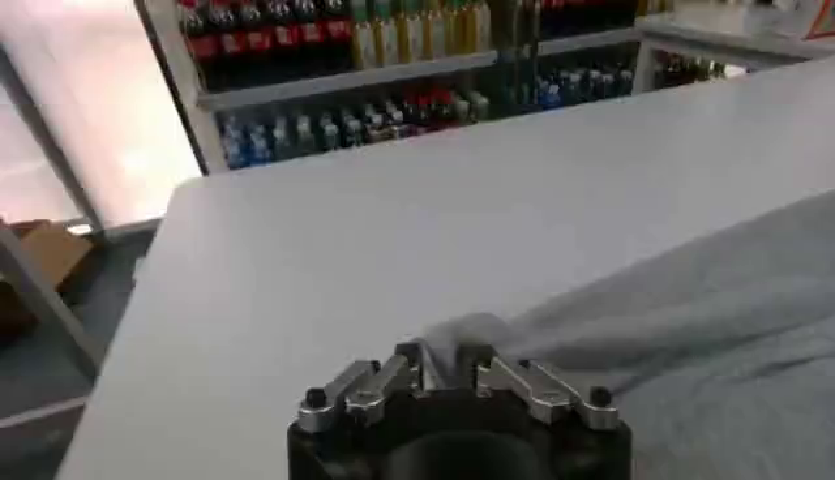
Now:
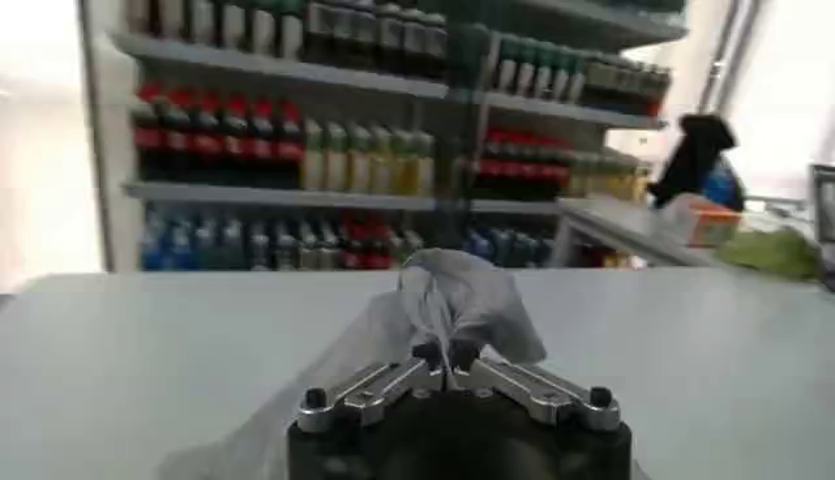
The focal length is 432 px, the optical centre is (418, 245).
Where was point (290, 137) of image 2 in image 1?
[336, 13]
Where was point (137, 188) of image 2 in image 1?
[207, 102]
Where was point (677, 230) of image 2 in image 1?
[792, 22]
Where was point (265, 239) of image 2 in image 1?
[335, 128]
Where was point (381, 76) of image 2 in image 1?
out of view
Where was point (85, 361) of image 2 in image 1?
[252, 241]
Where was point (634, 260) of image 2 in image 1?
[729, 69]
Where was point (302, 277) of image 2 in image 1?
[398, 145]
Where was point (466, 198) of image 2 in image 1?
[531, 42]
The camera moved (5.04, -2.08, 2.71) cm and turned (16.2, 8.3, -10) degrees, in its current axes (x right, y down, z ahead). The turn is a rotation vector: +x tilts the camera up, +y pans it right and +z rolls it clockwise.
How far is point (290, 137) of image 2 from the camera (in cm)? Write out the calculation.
Match in image 1: (336, 13)
Lens distortion: small
Without the rotation = (336, 13) rotated by (-16.2, -8.3, 10) degrees = (310, 133)
Shift in x = 310 - 290 = 20 px
Pixels from centre = 310 - 418 = -108 px
Depth = (focal length * move right - pixels from centre * move ahead) / shift = (432 * 5.04 - (-108) * 2.71) / 20 = (2177.28 - (-292.68)) / 20 = 2469.96 / 20 = 123.5 cm
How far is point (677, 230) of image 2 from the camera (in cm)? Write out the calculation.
Match in image 1: (792, 22)
Lens distortion: small
Without the rotation = (792, 22) rotated by (-16.2, -8.3, 10) degrees = (690, 224)
Shift in x = 690 - 677 = 13 px
Pixels from centre = 690 - 418 = 272 px
Depth = (focal length * move right - pixels from centre * move ahead) / shift = (432 * 5.04 - 272 * 2.71) / 13 = (2177.28 - 737.12) / 13 = 1440.16 / 13 = 110.8 cm
